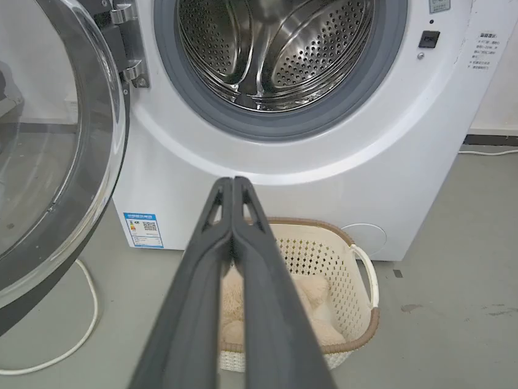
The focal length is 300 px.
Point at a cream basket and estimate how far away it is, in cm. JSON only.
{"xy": [320, 251], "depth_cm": 59.4}
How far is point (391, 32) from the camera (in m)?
0.39
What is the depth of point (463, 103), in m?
0.42
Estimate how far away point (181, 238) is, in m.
0.65
